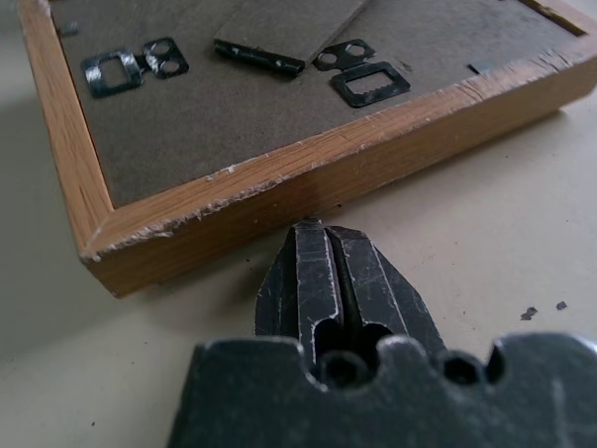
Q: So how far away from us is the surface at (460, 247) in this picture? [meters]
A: 0.118 m
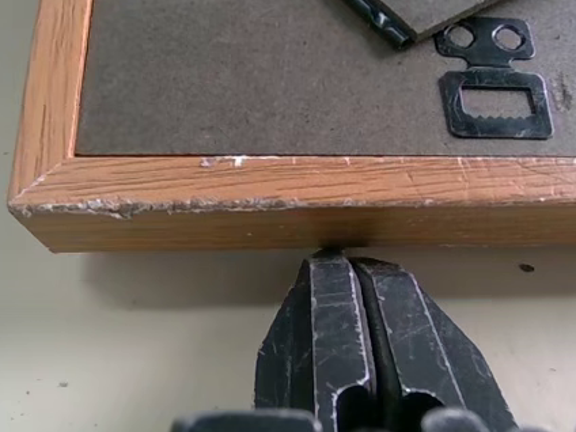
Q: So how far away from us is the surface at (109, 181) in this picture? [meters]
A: 0.090 m
